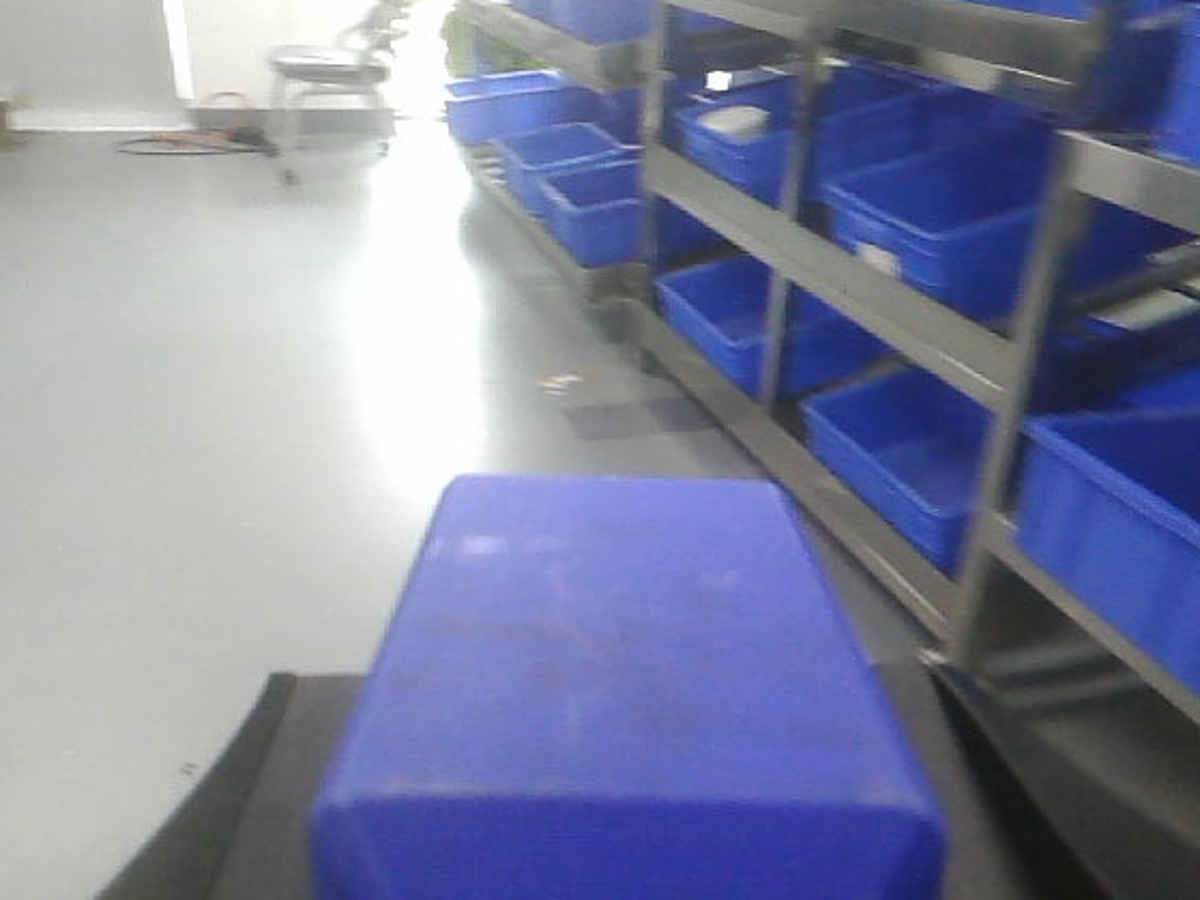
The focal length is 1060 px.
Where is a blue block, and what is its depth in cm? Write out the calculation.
Pixel: (627, 778)
Edge pixels: (342, 739), (904, 739)
Span in the image = 904 - 342 = 562 px
Real span: about 4.2 cm
Distance = focal length * real span / span in the image = 1060 * 4.2 / 562 = 7.9 cm
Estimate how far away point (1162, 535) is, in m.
1.142
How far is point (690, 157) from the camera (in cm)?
226.5
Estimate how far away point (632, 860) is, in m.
0.073
